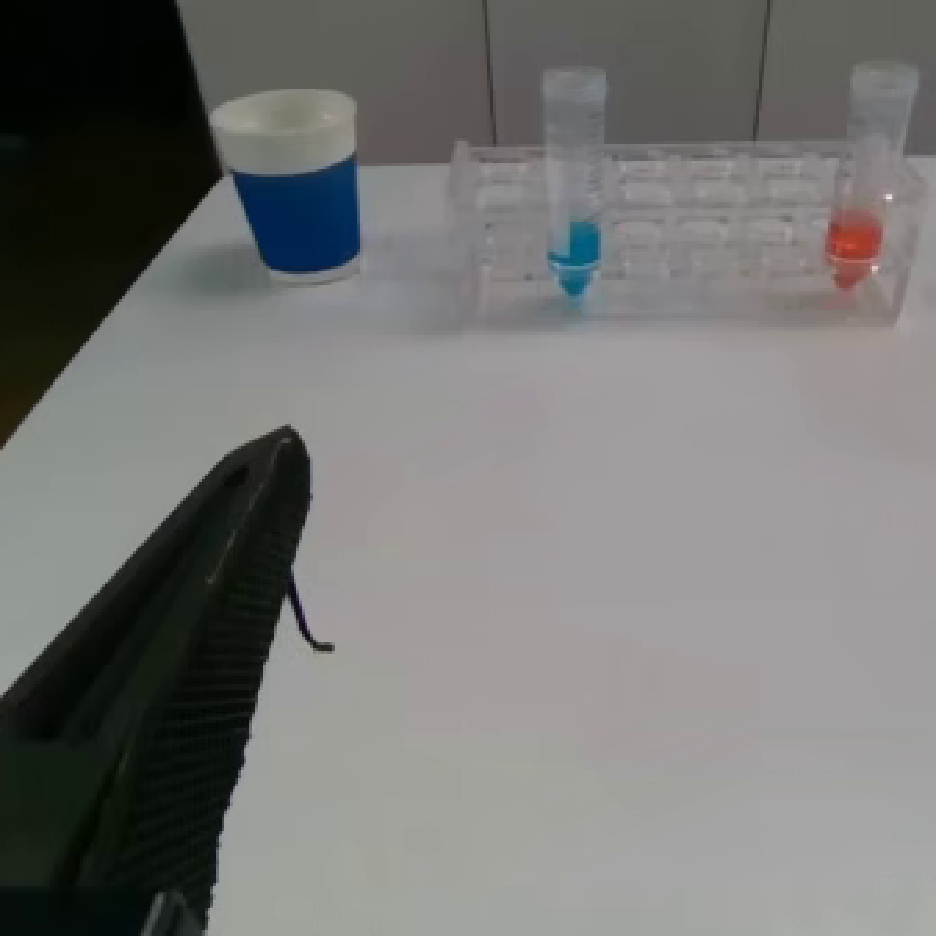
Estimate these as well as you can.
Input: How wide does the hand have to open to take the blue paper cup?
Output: about 0.064 meters
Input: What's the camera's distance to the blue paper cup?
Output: about 0.506 meters
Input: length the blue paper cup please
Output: about 0.107 meters
